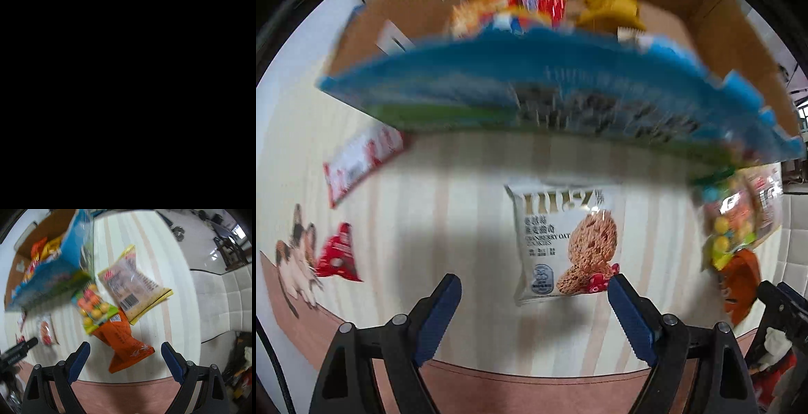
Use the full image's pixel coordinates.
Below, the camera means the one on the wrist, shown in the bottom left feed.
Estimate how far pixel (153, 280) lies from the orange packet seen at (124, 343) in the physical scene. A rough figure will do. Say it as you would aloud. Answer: Twelve centimetres.
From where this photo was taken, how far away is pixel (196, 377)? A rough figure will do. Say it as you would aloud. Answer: Five centimetres.
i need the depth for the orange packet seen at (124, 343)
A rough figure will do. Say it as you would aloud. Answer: Fifteen centimetres.
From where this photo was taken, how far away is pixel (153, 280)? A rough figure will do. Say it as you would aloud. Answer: Seventeen centimetres.
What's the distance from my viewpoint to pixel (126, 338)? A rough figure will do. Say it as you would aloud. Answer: Fifteen centimetres.
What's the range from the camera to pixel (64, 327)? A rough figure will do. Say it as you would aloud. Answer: Nineteen centimetres.
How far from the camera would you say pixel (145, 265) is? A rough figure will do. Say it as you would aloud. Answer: Seventeen centimetres.
